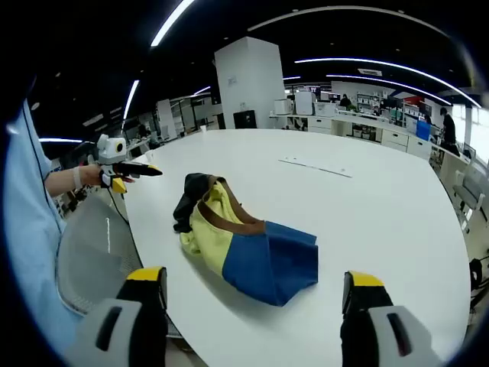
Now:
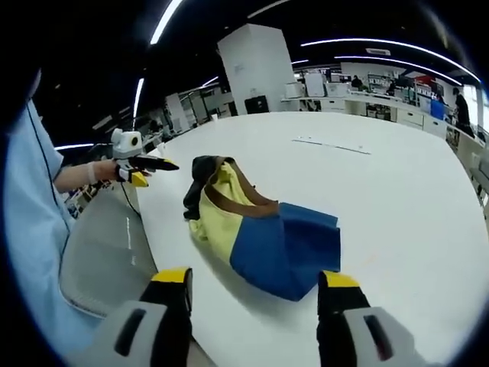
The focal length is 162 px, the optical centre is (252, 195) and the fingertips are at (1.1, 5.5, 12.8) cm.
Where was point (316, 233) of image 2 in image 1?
[297, 250]
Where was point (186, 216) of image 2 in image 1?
[175, 229]
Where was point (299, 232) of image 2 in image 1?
[282, 249]
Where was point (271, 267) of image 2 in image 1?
[259, 279]
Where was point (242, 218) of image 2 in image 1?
[232, 235]
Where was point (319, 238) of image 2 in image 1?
[300, 255]
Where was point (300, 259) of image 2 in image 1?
[283, 273]
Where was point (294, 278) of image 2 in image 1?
[278, 289]
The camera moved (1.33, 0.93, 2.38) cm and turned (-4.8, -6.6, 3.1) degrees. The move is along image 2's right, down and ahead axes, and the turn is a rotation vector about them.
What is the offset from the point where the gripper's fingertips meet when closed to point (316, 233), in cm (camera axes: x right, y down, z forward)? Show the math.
Same point in image 1: (297, 250)
Lens distortion: small
Corrected for the turn = (297, 250) rotated by (4.8, 6.6, -3.1) degrees = (319, 234)
Shift in x = 319 - 316 = 3 px, too small to triangulate
Depth ≈ 18.9 cm
Right of the camera ≈ 8.1 cm
Down from the camera ≈ 4.8 cm
Offset = (right, down, depth) - fingertips = (8.1, 4.8, 18.9) - (1.1, 5.5, 12.8) = (7.0, -0.7, 6.1) cm
Between the fingers? no
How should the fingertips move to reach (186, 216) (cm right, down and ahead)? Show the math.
Same point in image 1: (175, 229)
Lens distortion: too large to triangulate
Depth ≈ 33.0 cm
Right of the camera ≈ -14.5 cm
Down from the camera ≈ 4.6 cm
Offset = (right, down, depth) - fingertips = (-14.5, 4.6, 33.0) - (1.1, 5.5, 12.8) = (-15.6, -0.9, 20.2) cm
Between the fingers? no
